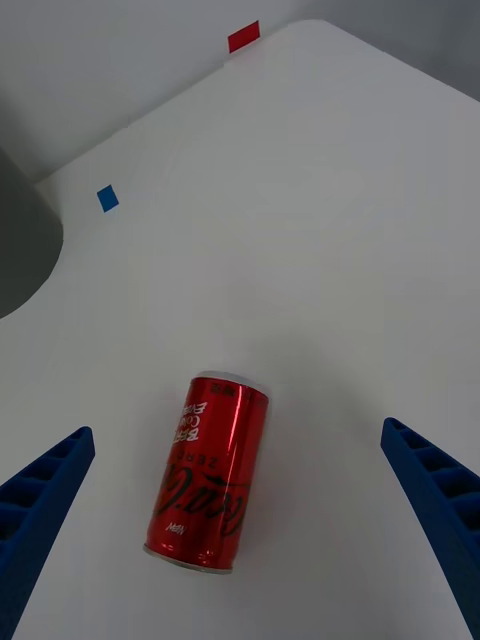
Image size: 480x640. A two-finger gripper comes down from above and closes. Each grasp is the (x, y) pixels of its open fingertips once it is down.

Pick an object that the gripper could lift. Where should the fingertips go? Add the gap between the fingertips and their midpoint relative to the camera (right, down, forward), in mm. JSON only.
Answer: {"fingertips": [[155, 456], [283, 495]], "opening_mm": 87, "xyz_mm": [-13, 93, 241]}

